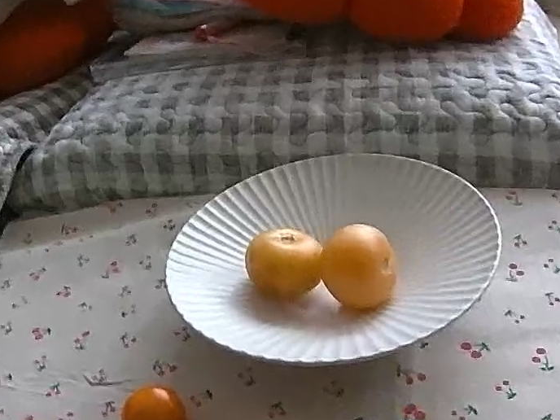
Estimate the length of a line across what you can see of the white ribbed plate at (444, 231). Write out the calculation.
Real size ≈ 20.8 cm
Edges: (168, 291), (498, 228)
Apparent size = sqrt((498 - 168)^2 + (291 - 228)^2) = 336 px
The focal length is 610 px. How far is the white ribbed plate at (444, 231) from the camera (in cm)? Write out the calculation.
Distance = focal length * real size / apparent size = 610 * 20.8 / 336 = 37.8 cm
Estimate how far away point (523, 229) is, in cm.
40.6
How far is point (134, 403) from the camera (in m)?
0.33
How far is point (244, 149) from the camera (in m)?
0.50
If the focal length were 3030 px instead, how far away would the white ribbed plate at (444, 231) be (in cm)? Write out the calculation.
Distance = focal length * real size / apparent size = 3030 * 20.8 / 336 = 187.6 cm
